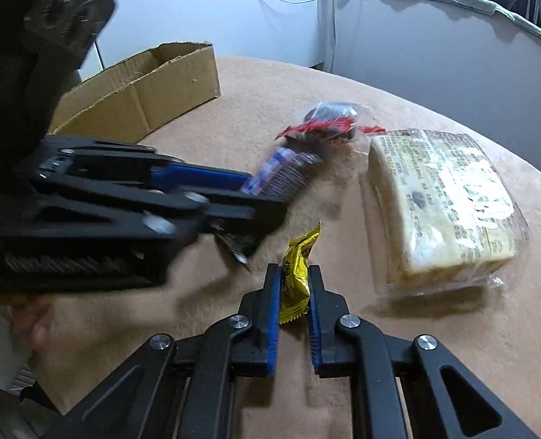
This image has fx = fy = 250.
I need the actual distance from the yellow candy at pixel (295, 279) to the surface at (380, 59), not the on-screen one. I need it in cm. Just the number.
70.4
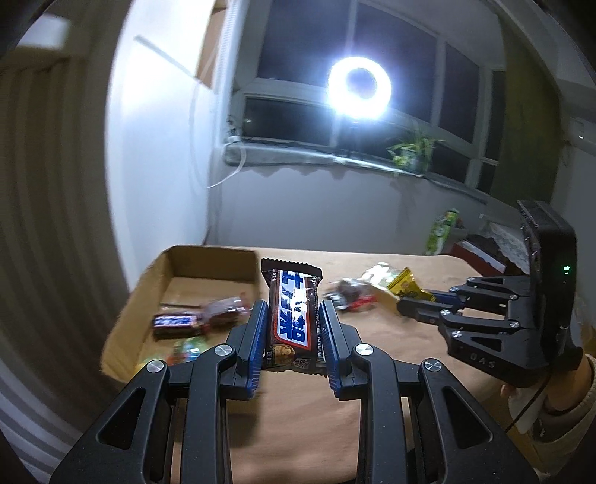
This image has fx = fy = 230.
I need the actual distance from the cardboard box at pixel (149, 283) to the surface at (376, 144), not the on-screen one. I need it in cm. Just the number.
174.8
